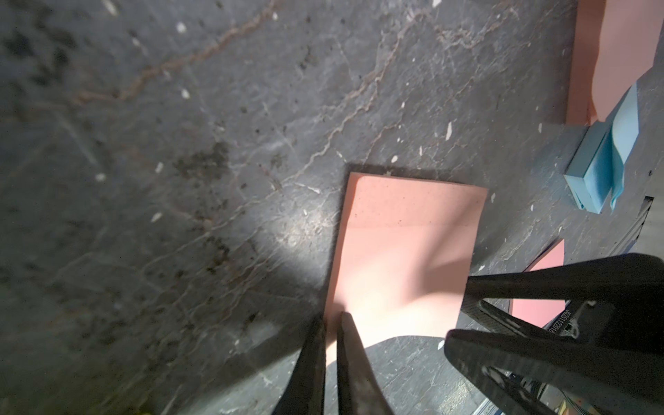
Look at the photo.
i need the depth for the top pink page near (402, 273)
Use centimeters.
10.3
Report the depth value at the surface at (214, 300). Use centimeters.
6.8
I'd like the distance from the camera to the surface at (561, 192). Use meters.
0.182
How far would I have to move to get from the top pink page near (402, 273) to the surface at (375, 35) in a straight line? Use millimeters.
86
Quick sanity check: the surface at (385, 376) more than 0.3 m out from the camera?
No.
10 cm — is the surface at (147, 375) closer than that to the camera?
Yes.
